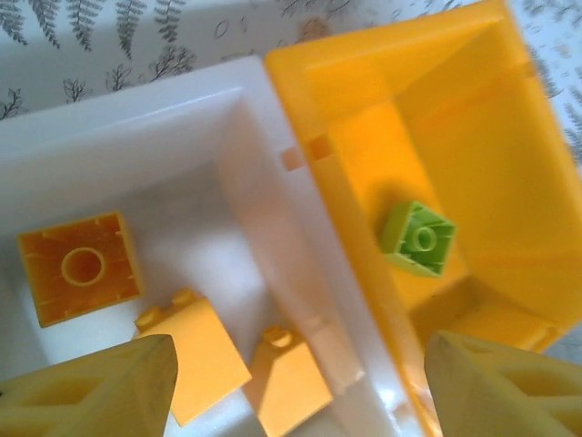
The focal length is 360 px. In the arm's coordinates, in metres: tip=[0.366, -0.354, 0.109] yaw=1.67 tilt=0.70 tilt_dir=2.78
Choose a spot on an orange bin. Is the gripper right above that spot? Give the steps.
Orange bin: pixel (473, 137)
Going straight down, the gripper lands at: (238, 316)
Gap right in the picture ≈ 0.121 m
Gap up in the picture ≈ 0.092 m
Picture right, in the arm's axes = (cos(yaw), sin(yaw)) = (cos(1.67), sin(1.67)) = (-0.099, 0.995)
Picture up, in the arm's axes = (-sin(yaw), cos(yaw)) = (-0.995, -0.099)
Move = gap right * picture right + gap up * picture up = 0.121 * (-0.099, 0.995) + 0.092 * (-0.995, -0.099) = (-0.104, 0.111) m
Goal = tip + move = (0.366, -0.354) + (-0.104, 0.111) = (0.262, -0.243) m
Length of the move = sqrt((-0.104)^2 + 0.111^2) = 0.152 m
Lined up (within 0.02 m)? 0.152 >= 0.02, so no
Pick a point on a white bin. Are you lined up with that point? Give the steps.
White bin: pixel (246, 118)
Going straight down, the gripper lands at: (238, 316)
Gap right in the picture ≈ -0.011 m, after correcting for the viewing angle (in raw pixels, the point is right of the landing spot)
Gap up in the picture ≈ 0.069 m
Picture right, in the arm's axes = (cos(yaw), sin(yaw)) = (cos(1.67), sin(1.67)) = (-0.099, 0.995)
Picture up, in the arm's axes = (-sin(yaw), cos(yaw)) = (-0.995, -0.099)
Move = gap right * picture right + gap up * picture up = -0.011 * (-0.099, 0.995) + 0.069 * (-0.995, -0.099) = (-0.068, -0.018) m
Goal = tip + move = (0.366, -0.354) + (-0.068, -0.018) = (0.298, -0.372) m
Length of the move = sqrt((-0.068)^2 + (-0.018)^2) = 0.070 m
Lined up (within 0.02 m)? 0.070 >= 0.02, so no
